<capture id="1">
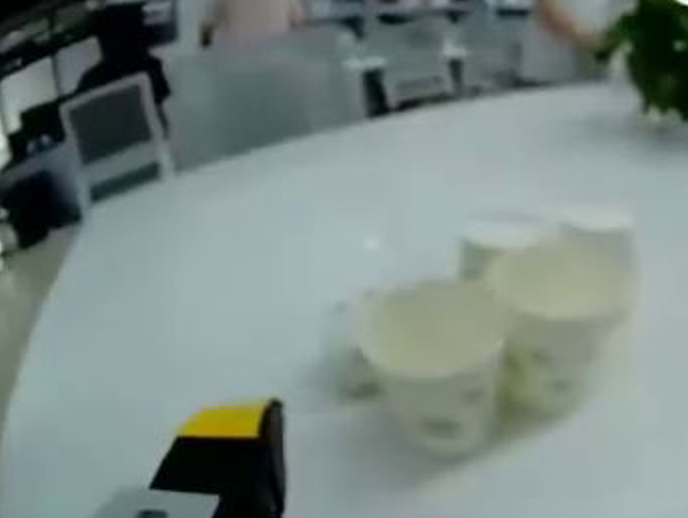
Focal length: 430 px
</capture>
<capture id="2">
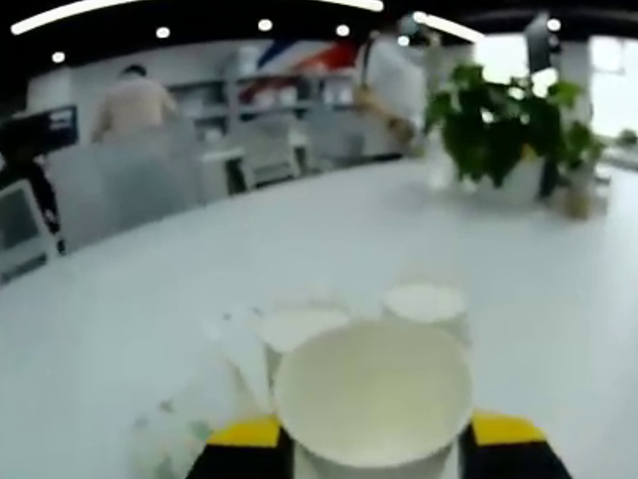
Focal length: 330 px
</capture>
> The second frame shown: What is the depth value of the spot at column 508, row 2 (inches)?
132.8 inches from the camera.
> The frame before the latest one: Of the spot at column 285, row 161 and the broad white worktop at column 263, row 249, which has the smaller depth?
The broad white worktop at column 263, row 249, it seems.
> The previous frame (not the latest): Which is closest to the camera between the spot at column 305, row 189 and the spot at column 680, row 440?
Pretty sure it's the spot at column 680, row 440.
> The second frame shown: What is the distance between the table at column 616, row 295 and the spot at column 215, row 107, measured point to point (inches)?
203.8 inches or so.
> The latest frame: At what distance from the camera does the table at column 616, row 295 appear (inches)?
10.5 inches from the camera.
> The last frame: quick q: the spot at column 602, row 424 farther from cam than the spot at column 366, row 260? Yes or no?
No
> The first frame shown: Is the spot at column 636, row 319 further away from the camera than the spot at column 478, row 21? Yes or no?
No
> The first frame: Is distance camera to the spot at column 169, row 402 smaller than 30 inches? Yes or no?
Yes
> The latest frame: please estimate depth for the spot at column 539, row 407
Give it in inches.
It's 6.8 inches away.
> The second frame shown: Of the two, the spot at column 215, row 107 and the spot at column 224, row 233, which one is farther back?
I'd go with the spot at column 215, row 107.
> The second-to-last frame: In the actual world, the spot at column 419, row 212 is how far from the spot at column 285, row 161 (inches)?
They're about 15.3 inches apart.
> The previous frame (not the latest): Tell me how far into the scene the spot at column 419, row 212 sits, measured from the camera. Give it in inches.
Approximately 19.6 inches.
